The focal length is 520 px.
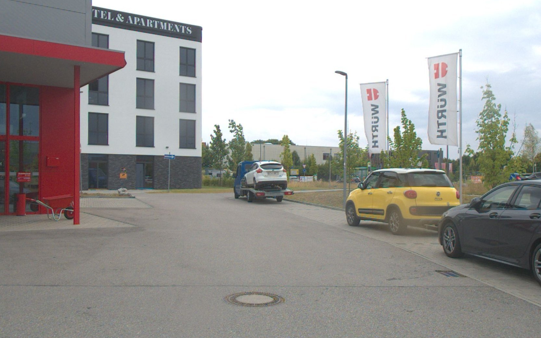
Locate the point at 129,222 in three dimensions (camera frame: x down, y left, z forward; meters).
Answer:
(1.43, 4.00, 14.82)

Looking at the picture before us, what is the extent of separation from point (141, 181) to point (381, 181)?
34.9 meters

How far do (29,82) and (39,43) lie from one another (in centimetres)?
417

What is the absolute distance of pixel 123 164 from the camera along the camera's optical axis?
147 feet

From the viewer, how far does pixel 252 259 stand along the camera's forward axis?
29.4 ft

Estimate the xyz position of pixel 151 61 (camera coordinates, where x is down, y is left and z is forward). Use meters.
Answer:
(-9.12, 10.60, 46.81)

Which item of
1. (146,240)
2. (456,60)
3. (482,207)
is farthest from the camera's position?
(456,60)

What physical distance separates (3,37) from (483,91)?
16.2 meters

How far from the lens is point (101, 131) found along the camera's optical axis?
43952 mm

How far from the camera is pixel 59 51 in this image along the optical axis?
12921mm

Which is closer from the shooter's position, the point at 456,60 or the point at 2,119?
the point at 2,119

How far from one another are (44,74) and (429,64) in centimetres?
1655

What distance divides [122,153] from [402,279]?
40.2 meters

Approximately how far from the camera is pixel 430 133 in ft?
78.1

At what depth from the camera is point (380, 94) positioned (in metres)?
30.1

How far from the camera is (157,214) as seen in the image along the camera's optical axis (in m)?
18.0

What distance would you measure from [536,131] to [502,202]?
55.6 m

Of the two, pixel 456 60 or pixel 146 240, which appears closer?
pixel 146 240

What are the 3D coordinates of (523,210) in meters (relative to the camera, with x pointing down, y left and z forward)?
(0.60, -3.82, 7.93)

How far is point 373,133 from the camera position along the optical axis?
100 ft

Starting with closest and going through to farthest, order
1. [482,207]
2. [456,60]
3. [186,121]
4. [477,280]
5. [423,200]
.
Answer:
[477,280] < [482,207] < [423,200] < [456,60] < [186,121]

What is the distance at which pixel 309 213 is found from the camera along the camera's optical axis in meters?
20.6

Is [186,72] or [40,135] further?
[186,72]
